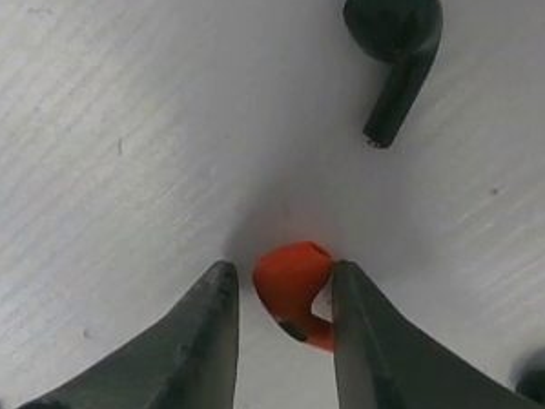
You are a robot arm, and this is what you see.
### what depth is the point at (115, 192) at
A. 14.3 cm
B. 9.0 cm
A. 14.3 cm

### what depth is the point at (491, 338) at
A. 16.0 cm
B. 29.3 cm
A. 16.0 cm

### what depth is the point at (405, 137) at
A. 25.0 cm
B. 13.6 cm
B. 13.6 cm

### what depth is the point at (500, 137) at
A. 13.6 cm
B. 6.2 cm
A. 13.6 cm

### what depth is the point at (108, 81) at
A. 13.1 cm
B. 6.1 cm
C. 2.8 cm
A. 13.1 cm

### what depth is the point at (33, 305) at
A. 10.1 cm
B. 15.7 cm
B. 15.7 cm

